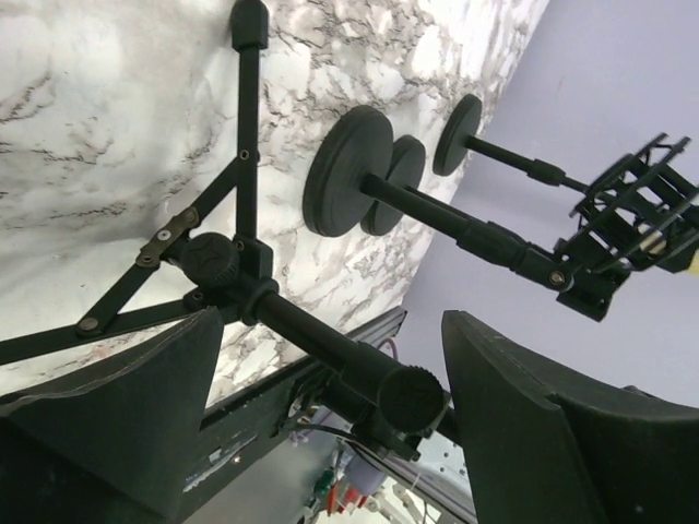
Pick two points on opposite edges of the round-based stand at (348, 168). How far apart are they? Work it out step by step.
True size: about 10.4 cm
Opposite edges: (319, 234), (375, 110)
Size in pixels = sqrt((375 - 319)^2 + (234 - 110)^2) = 136 px
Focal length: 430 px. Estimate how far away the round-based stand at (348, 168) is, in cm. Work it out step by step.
Depth = focal length * true size / size in pixels = 430 * 10.4 / 136 = 32.9 cm
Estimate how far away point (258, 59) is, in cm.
18.2
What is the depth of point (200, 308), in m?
0.172
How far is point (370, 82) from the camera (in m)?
0.317
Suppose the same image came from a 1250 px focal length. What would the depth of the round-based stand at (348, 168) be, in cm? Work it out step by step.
Depth = focal length * true size / size in pixels = 1250 * 10.4 / 136 = 95.6 cm
